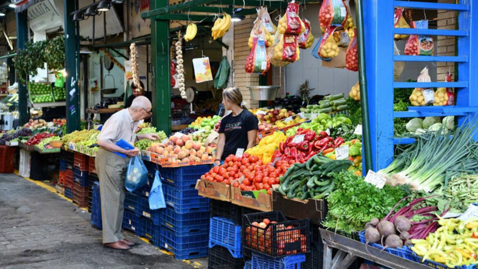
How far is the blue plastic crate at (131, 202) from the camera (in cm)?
871.1
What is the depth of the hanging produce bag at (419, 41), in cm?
583.6
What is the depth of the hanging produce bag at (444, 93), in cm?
592.2
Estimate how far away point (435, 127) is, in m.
6.039
